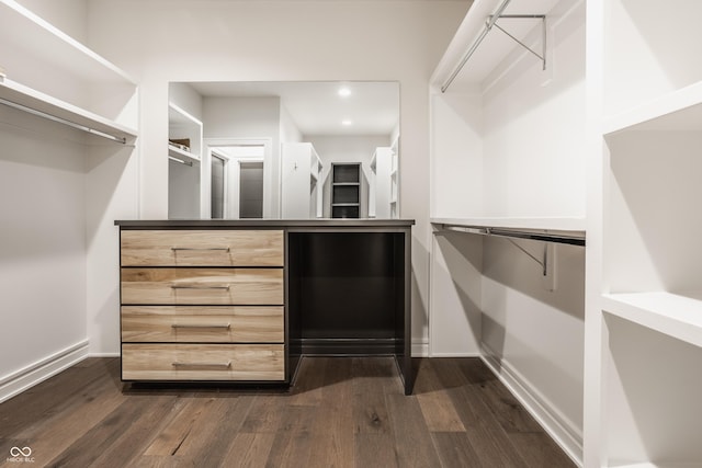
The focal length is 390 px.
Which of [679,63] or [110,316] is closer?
[679,63]

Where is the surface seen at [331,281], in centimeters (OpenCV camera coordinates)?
(-12, 29, 237)

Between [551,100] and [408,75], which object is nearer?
[551,100]

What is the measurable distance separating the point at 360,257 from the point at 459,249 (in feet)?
1.93

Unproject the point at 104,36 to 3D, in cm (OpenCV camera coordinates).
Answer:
(-145, -116, 230)

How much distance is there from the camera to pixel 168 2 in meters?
2.28

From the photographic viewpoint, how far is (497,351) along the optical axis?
207cm

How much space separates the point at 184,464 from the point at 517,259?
5.19 feet

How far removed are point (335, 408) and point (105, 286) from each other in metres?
1.58

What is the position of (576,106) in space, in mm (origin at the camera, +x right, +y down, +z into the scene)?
(781, -441, 1351)

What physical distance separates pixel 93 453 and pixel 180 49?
207cm

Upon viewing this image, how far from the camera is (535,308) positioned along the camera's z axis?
1648 millimetres

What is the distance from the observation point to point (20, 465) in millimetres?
1273

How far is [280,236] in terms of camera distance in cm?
178

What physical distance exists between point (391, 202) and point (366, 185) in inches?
6.8

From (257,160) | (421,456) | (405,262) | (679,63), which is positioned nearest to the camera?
(679,63)

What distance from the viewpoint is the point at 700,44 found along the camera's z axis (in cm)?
71

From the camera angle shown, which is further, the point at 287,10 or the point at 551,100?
the point at 287,10

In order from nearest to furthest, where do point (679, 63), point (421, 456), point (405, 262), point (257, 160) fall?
1. point (679, 63)
2. point (421, 456)
3. point (405, 262)
4. point (257, 160)

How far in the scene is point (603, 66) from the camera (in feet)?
2.30

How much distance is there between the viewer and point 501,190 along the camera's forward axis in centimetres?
201

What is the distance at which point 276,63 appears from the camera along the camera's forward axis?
2.30 metres

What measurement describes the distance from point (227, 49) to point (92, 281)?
1.58m
